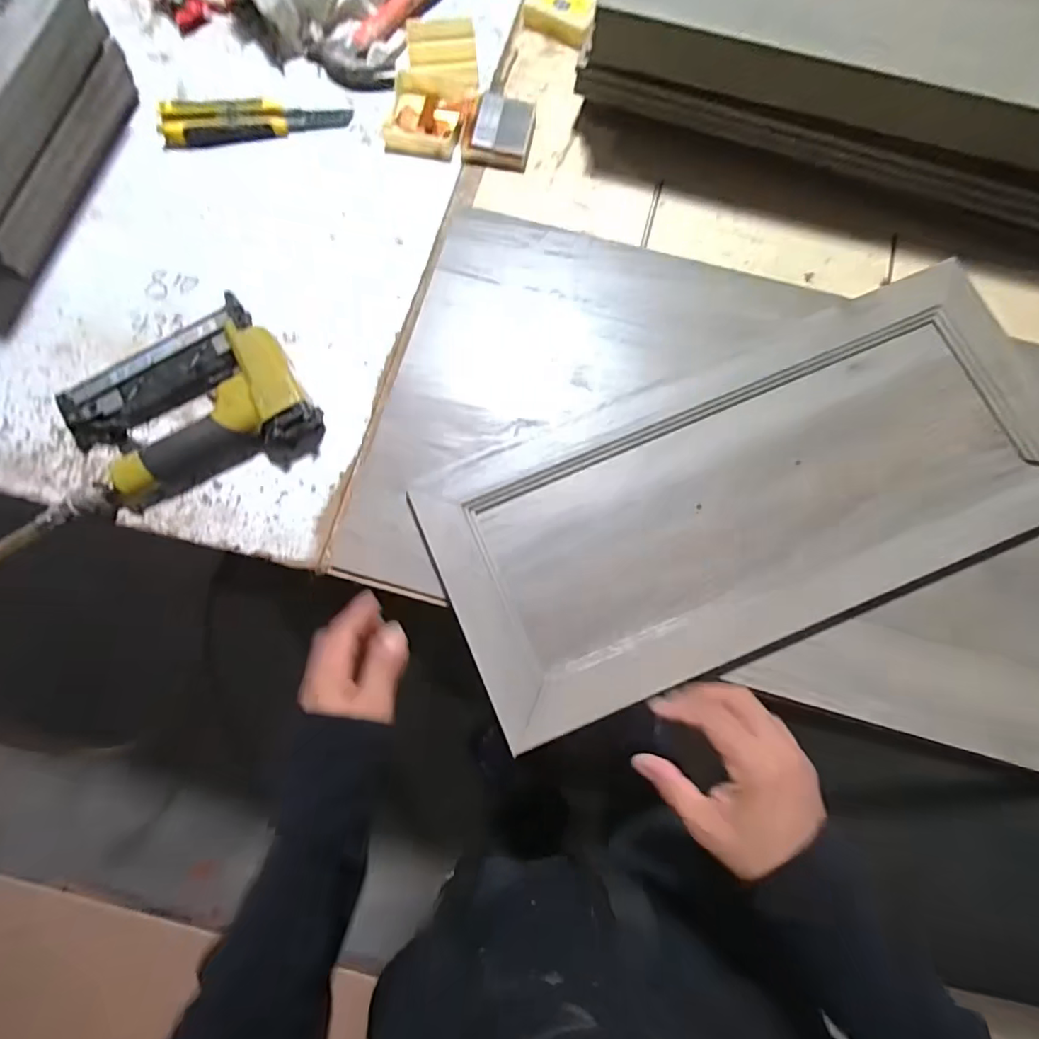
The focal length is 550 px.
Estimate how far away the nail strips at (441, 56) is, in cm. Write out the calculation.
Opposite edges: (436, 18), (436, 92)
Physical span across the view ≈ 7.6 cm
Apparent span = 92 − 18 = 74 px
Distance = focal length × physical span ÷ apparent span = 550 × 7.6 ÷ 74 = 56.5 cm
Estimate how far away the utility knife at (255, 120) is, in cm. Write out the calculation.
Opposite edges: (157, 125), (352, 120)
Physical span across the view ≈ 19.7 cm
Apparent span = √((352 − 157)² + (125 − 120)²) = 195 px
Distance = focal length × physical span ÷ apparent span = 550 × 19.7 ÷ 195 = 55.6 cm
